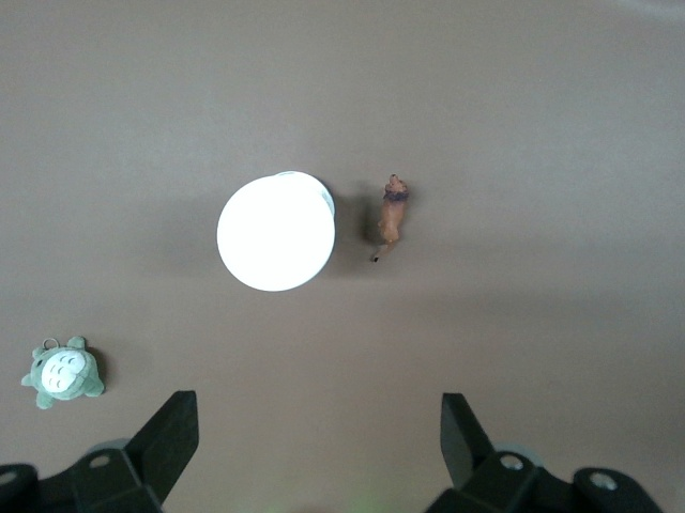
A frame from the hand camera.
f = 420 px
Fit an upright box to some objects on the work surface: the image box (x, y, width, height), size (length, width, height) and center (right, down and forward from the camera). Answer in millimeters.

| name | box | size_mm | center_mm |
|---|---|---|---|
| brown animal figurine | [372, 174, 37, 88] | [122, 31, 77] | [67, -50, 589] |

